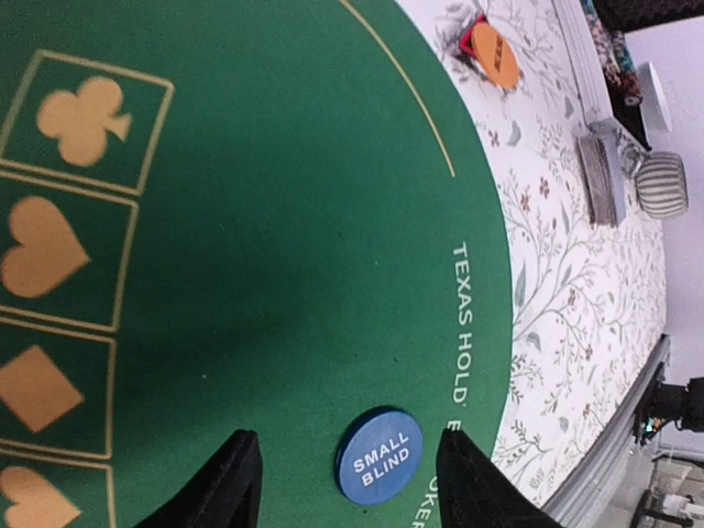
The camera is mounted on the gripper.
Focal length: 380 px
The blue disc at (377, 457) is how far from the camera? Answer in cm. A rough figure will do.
15 cm
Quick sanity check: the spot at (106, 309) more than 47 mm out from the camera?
yes
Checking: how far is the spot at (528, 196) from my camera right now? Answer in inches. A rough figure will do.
9 in
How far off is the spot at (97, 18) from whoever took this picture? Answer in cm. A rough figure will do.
10 cm
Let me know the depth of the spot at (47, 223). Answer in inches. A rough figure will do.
4 in
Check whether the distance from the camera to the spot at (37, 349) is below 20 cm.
yes
